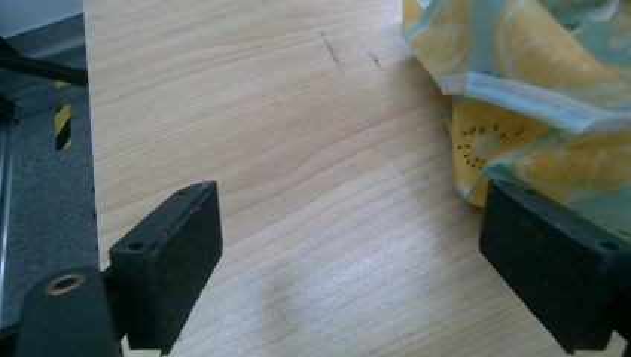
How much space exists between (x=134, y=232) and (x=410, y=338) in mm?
105

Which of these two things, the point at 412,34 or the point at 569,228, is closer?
the point at 569,228

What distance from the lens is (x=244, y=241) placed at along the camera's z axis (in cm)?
14.9

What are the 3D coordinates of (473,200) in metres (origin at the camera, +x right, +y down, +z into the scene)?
(0.055, 0.007, 0.112)

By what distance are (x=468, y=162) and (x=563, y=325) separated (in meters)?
0.069

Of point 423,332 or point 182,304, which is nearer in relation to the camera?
point 182,304

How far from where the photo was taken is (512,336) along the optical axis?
0.394 ft

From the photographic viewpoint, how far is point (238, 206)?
0.519 feet

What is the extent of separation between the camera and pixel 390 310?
0.424 feet

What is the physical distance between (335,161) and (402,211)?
41 millimetres

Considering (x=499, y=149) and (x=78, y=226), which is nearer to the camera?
(x=499, y=149)

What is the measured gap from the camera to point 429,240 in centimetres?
14.0

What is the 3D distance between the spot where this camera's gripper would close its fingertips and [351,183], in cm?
4.4

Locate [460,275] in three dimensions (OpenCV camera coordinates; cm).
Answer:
(5.9, 4.0, 13.2)

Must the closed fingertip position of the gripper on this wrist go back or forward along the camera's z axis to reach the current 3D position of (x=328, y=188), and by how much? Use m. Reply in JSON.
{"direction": "forward", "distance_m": 0.044}

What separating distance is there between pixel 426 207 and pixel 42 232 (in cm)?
109.9

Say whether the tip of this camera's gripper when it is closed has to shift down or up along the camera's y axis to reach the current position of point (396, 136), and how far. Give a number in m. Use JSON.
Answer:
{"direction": "up", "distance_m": 0.029}

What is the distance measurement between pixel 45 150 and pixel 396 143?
48.61 inches

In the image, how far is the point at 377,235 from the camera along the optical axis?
14.4 centimetres

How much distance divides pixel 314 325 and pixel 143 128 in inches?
5.73

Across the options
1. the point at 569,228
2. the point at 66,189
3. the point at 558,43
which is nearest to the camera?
the point at 569,228

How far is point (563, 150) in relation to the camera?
0.095m

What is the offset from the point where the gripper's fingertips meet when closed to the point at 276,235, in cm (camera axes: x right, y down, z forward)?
(-2.8, 1.9, 3.6)

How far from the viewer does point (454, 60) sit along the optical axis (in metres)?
0.144

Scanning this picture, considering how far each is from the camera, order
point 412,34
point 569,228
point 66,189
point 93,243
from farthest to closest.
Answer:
point 66,189 → point 93,243 → point 412,34 → point 569,228

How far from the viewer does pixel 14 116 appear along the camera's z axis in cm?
108.4

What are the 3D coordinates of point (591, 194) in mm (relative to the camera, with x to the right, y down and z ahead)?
(70, 4, 81)
